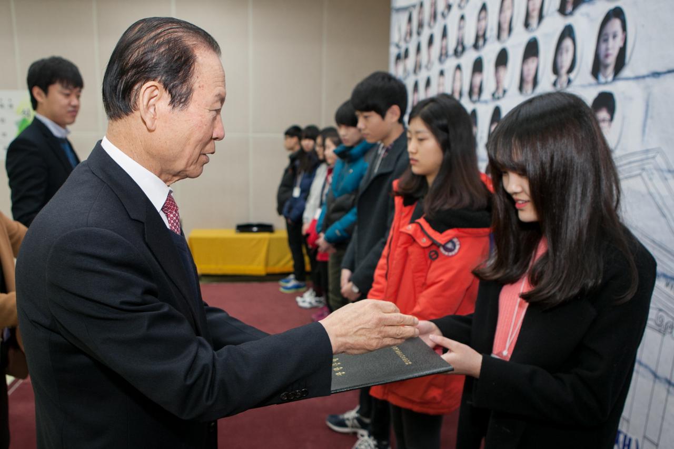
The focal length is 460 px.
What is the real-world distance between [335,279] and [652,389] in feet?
6.71

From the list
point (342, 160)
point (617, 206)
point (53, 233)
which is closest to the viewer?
point (53, 233)

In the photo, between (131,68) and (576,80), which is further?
(576,80)

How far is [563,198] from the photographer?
3.52 ft

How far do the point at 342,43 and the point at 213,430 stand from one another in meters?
5.94

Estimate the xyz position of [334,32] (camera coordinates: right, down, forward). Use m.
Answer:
(-0.03, -2.57, 6.22)

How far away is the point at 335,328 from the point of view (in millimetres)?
937

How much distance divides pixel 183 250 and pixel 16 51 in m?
6.37

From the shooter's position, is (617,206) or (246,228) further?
(246,228)

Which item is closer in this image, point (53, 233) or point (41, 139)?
point (53, 233)

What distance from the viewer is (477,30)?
108 inches

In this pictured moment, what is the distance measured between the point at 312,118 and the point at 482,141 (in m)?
3.99

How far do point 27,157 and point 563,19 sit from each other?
8.37ft

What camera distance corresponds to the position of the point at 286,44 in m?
6.16

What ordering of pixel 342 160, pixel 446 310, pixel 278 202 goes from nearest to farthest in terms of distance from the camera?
pixel 446 310 → pixel 342 160 → pixel 278 202

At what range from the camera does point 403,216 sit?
1925mm

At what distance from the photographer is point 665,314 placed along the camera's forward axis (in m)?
1.44

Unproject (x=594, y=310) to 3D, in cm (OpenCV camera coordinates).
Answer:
(58, 19, 105)

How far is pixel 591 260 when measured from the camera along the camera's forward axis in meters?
1.04

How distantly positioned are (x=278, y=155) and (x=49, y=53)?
3.07 metres

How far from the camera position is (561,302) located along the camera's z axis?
1070 mm

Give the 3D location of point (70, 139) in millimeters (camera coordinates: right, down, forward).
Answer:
(-3385, -1078, 5895)

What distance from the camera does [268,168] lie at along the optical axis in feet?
20.9
